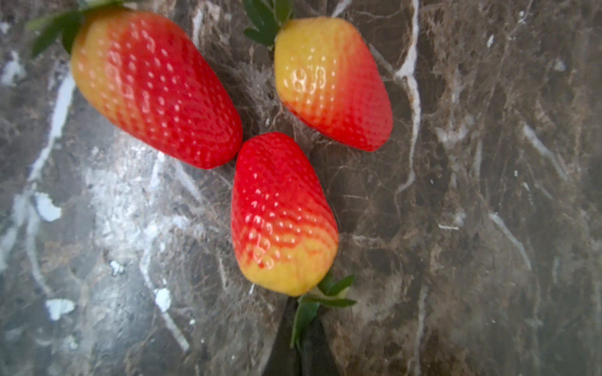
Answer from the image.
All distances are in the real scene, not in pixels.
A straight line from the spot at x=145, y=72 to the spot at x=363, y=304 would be 5 inches long.
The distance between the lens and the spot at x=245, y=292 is 4 inches.
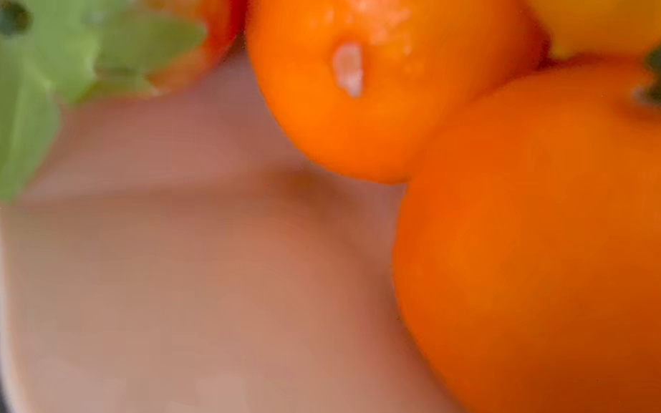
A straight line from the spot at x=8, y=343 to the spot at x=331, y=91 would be 2 inches long.
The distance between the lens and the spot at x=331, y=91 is 3 inches.
